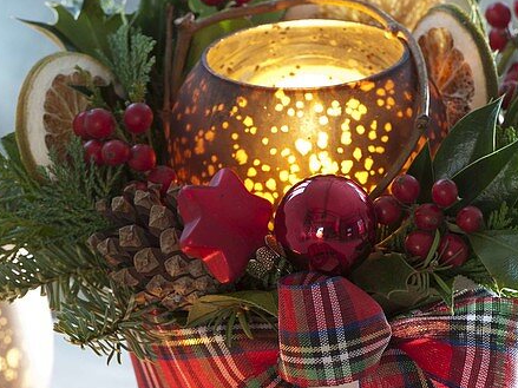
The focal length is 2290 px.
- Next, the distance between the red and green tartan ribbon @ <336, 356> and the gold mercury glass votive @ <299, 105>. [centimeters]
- 8.9 cm
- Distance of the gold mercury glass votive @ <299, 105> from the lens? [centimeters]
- 76.9 cm
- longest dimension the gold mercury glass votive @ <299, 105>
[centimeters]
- 8.7 cm
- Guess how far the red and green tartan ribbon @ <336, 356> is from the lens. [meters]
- 0.743 m
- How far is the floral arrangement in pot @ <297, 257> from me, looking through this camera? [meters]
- 0.758 m
